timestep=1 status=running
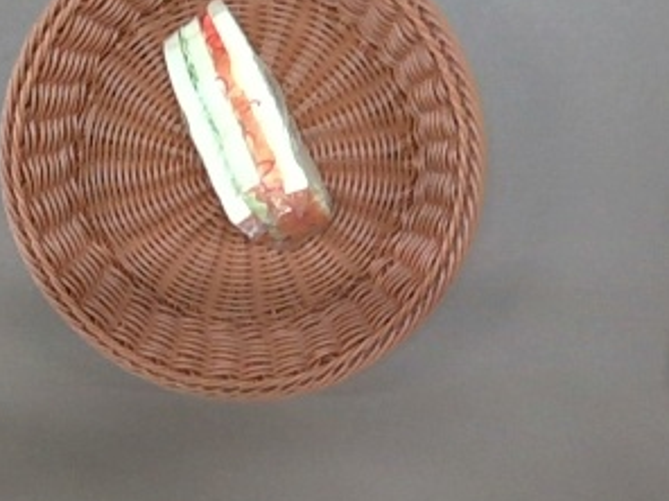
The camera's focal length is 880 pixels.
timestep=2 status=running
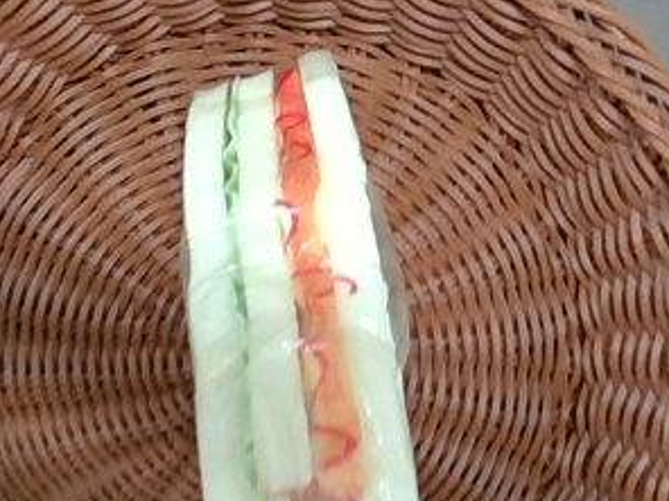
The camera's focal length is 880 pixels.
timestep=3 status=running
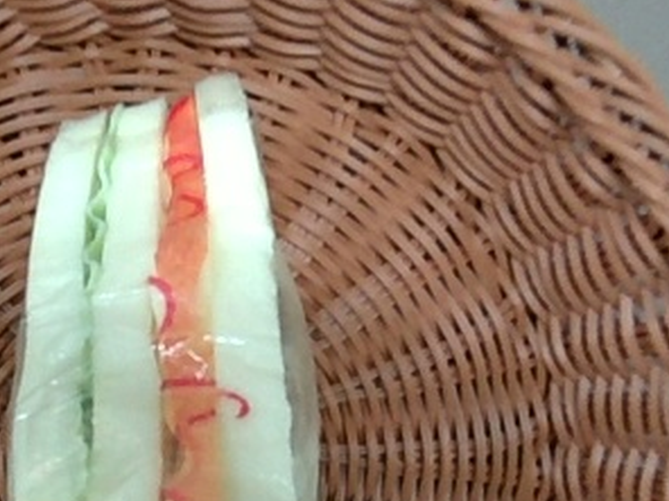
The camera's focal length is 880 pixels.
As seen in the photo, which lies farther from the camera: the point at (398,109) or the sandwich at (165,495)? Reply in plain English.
Between the point at (398,109) and the sandwich at (165,495), the greater distance from the camera belongs to the point at (398,109).
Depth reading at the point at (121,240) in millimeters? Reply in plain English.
The distance between the lens and the point at (121,240) is 172 millimetres.
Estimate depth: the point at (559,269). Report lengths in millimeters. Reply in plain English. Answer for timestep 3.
The camera sees the point at (559,269) at a depth of 222 millimetres.
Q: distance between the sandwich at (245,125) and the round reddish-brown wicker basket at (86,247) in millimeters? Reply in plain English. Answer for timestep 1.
The Euclidean distance from the sandwich at (245,125) to the round reddish-brown wicker basket at (86,247) measures 160 millimetres.
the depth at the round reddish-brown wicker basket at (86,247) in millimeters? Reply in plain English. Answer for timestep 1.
Relative to the camera, the round reddish-brown wicker basket at (86,247) sits at a depth of 571 millimetres.
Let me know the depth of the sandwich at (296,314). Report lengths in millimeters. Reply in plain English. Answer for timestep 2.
The depth of the sandwich at (296,314) is 210 millimetres.
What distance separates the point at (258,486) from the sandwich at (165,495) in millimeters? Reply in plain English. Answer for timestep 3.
The distance of the point at (258,486) from the sandwich at (165,495) is about 15 millimetres.
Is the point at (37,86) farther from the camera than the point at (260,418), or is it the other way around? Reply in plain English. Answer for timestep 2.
Comparing the point at (37,86) with the point at (260,418), the object at greater depth is the point at (37,86).
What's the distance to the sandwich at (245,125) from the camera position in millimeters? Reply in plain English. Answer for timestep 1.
The range from the camera to the sandwich at (245,125) is 480 millimetres.
